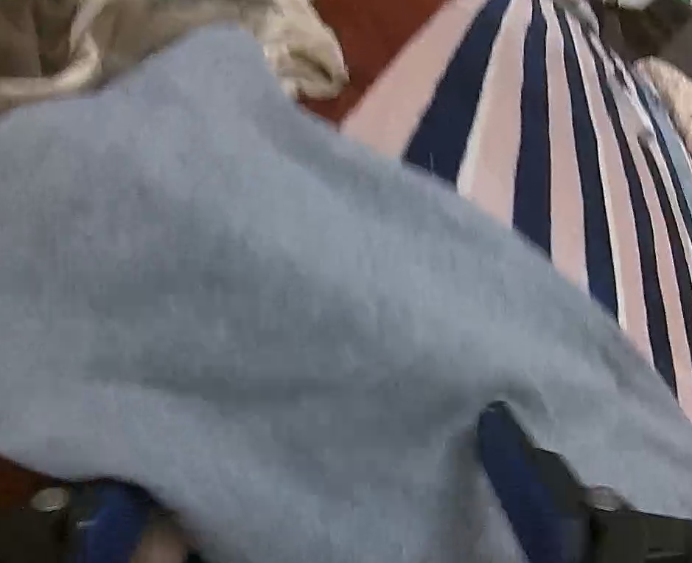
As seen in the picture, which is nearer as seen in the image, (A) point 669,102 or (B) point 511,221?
(B) point 511,221

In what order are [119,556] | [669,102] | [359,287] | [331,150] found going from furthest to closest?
[669,102] → [331,150] → [359,287] → [119,556]

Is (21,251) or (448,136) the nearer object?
(21,251)

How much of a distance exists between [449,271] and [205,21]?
0.138 m

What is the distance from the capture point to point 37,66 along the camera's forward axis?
0.340 ft

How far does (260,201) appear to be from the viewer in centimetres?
12.1

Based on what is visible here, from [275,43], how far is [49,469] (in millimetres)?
196

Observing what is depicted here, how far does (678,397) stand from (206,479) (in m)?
0.301

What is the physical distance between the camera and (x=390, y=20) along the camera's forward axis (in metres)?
0.307

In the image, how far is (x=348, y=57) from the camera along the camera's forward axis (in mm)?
243

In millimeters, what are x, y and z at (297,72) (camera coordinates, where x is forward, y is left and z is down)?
(203, 23, -102)

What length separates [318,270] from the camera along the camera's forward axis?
119 millimetres

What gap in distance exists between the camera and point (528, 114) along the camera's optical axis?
334 millimetres

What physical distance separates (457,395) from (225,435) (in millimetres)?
65

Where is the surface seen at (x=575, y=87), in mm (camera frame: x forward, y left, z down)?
(467, -284, -237)

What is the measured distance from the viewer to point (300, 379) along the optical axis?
4.42 inches

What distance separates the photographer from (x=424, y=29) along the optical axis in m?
0.329

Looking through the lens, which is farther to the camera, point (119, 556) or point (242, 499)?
point (242, 499)

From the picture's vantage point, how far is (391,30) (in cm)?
29.5

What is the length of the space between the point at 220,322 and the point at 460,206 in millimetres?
89

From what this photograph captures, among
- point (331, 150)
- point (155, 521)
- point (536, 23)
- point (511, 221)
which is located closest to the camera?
point (155, 521)

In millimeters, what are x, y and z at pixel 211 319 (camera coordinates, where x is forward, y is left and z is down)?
(107, 33, 9)

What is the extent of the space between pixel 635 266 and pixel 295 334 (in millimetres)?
299
